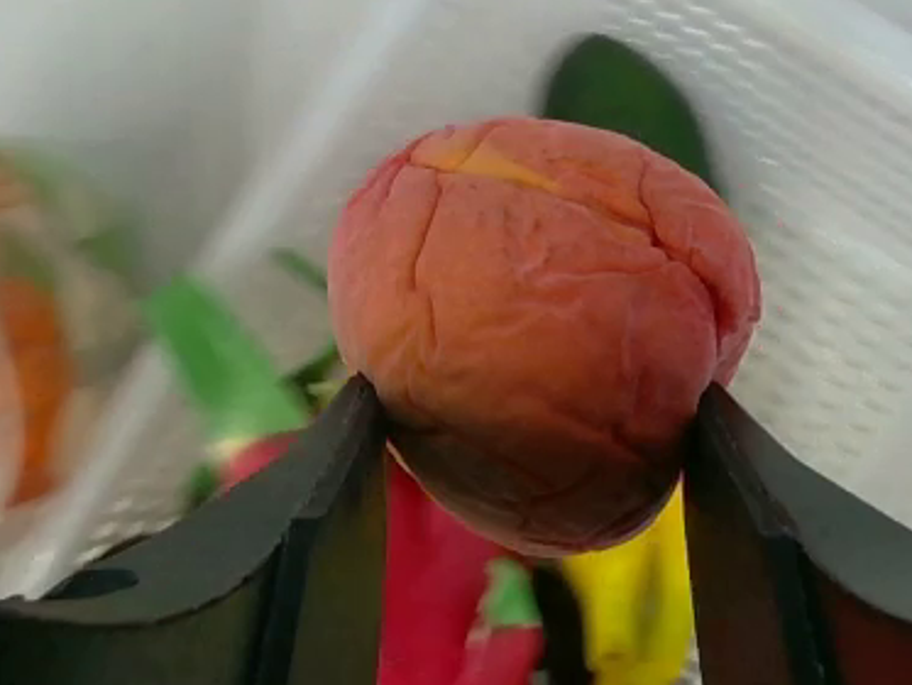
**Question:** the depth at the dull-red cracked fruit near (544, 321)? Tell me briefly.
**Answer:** The estimated depth of the dull-red cracked fruit near (544, 321) from the camera is 12.2 cm.

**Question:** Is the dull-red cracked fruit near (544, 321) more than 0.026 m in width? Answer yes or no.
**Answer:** yes

